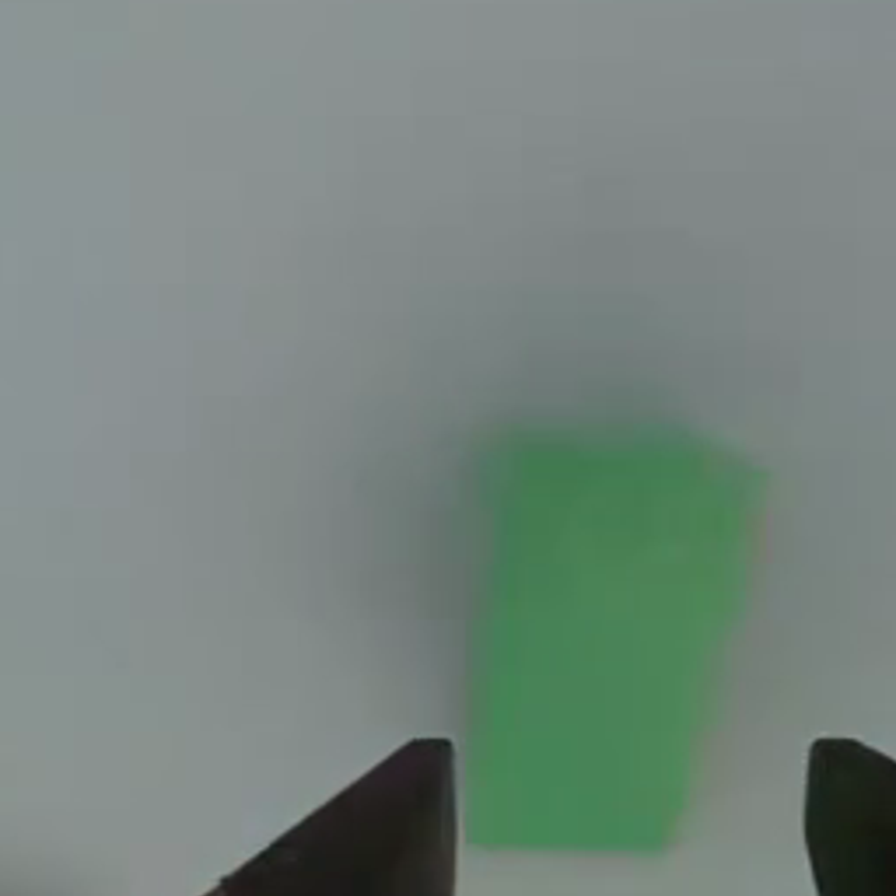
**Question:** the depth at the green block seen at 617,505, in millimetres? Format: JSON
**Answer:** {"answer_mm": 151}

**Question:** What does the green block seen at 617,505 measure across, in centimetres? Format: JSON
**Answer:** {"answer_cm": 3}

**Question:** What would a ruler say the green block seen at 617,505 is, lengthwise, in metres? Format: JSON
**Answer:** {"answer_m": 0.06}

